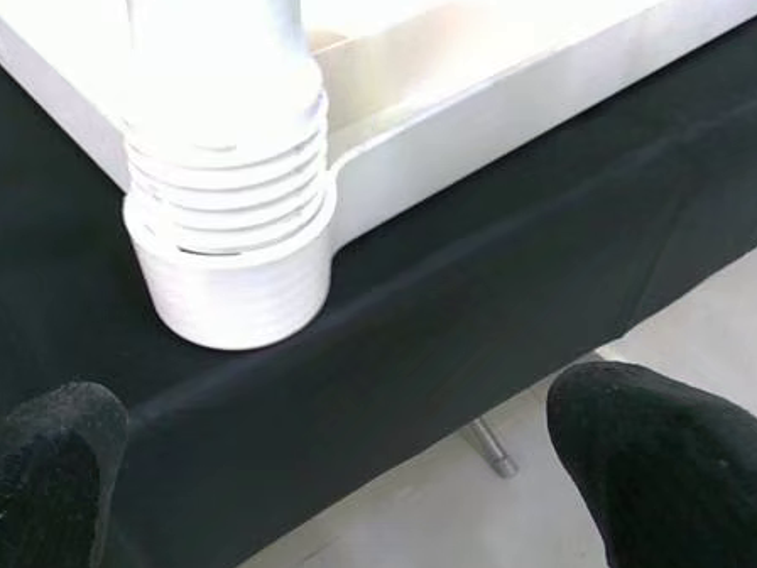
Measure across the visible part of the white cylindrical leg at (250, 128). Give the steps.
True span ≈ 5.0 cm
Edge pixels: (126, 133), (327, 126)
Apparent span = √((327 - 126)² + (133 - 126)²) = 201 px
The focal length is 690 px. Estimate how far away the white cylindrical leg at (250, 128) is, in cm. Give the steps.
Depth = focal length × true span / apparent span = 690 × 5.0 / 201 = 17.2 cm
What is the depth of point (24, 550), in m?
0.07
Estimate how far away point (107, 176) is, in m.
0.28
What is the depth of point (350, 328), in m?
0.23
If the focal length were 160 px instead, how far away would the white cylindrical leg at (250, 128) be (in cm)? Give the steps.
Depth = focal length × true span / apparent span = 160 × 5.0 / 201 = 4.0 cm
